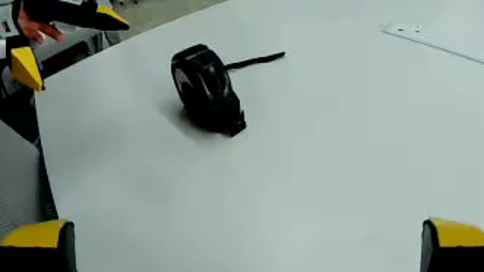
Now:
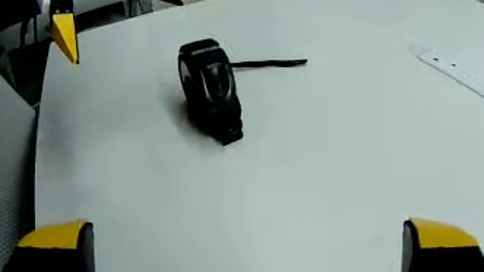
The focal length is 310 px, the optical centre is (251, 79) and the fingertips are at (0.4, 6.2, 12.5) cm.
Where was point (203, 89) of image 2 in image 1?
[204, 89]
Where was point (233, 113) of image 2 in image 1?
[233, 107]
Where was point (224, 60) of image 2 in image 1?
[216, 60]
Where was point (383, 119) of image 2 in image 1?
[368, 88]
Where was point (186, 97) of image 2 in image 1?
[183, 101]
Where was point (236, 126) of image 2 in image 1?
[239, 117]
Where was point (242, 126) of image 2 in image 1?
[244, 117]
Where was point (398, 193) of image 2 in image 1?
[397, 162]
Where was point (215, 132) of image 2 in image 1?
[219, 127]
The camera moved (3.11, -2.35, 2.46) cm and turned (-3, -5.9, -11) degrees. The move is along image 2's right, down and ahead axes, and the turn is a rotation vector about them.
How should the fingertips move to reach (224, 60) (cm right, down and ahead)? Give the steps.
Match in image 1: (216, 60)
Lens distortion: small
Corrected for the turn = (216, 60) rotated by (3, 5.9, 11) degrees = (254, 41)
Shift in x = 254 - 224 = 30 px
Pixels from centre = 254 - 251 = 3 px
Depth = (focal length * move right - pixels from centre * move ahead) / shift = (310 * 3.11 - 3 * 2.46) / 30 = (964.1 - 7.38) / 30 = 956.72 / 30 = 31.9 cm
Right of the camera = (x - centre x) * depth / focal length = (224 - 251) * 31.9 / 310 = -2.8 cm
Down from the camera = (y - centre y) * depth / focal length = (60 - 79) * 31.9 / 310 = -2.0 cm
From the fingertips = (right, down, depth) - fingertips = (-2.8, -2.0, 31.9) - (0.4, 6.2, 12.5) = (-3.2, -8.2, 19.4) cm
Would closing now pinch that exact spot? no
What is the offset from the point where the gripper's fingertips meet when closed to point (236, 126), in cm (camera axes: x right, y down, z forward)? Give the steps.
Match in image 1: (239, 117)
Lens distortion: small
Corrected for the turn = (239, 117) rotated by (3, 5.9, 11) degrees = (265, 101)
Shift in x = 265 - 236 = 29 px
Pixels from centre = 265 - 251 = 14 px
Depth = (focal length * move right - pixels from centre * move ahead) / shift = (310 * 3.11 - 14 * 2.46) / 29 = (964.1 - 34.44) / 29 = 929.66 / 29 = 32.1 cm
Right of the camera = (x - centre x) * depth / focal length = (236 - 251) * 32.1 / 310 = -1.6 cm
Down from the camera = (y - centre y) * depth / focal length = (126 - 79) * 32.1 / 310 = 4.9 cm
From the fingertips = (right, down, depth) - fingertips = (-1.6, 4.9, 32.1) - (0.4, 6.2, 12.5) = (-2.0, -1.3, 19.6) cm
Would closing now pinch that exact spot? no
